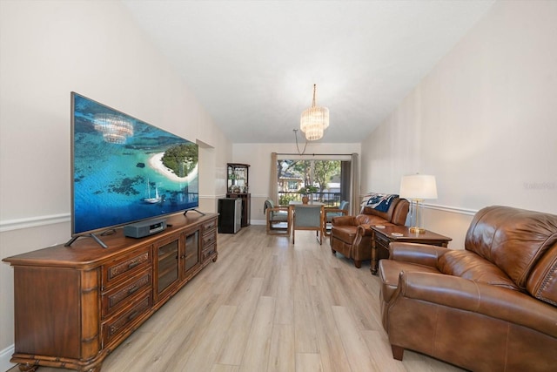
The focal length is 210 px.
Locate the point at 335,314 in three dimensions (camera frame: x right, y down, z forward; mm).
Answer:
(519, 1166, 1921)

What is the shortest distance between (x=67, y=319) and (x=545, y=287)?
2.61 m

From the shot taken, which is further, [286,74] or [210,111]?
[210,111]

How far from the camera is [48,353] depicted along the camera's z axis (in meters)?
1.22

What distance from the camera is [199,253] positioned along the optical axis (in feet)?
8.72

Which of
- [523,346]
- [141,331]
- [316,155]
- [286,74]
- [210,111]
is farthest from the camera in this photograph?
[316,155]

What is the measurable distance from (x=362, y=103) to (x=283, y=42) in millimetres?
2054

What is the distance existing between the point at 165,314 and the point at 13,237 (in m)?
1.20

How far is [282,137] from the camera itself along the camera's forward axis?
5.66 m

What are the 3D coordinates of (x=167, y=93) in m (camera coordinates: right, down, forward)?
(-1.58, -1.31, 3.00)

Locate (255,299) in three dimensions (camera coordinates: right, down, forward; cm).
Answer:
(-23, 115, 213)

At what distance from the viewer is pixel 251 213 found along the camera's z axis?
6195mm

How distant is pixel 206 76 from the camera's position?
132 inches

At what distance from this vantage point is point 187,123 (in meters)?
3.56

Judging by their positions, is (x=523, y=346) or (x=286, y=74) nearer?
(x=523, y=346)

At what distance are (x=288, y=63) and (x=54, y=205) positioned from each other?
307cm

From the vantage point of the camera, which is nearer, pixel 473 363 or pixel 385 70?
pixel 473 363

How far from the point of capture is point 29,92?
1421 mm

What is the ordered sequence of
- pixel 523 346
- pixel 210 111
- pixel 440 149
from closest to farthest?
pixel 523 346
pixel 440 149
pixel 210 111

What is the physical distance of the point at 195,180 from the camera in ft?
9.80

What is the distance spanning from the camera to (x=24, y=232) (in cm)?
141

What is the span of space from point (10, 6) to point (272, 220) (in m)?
4.28

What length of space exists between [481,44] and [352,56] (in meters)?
1.36
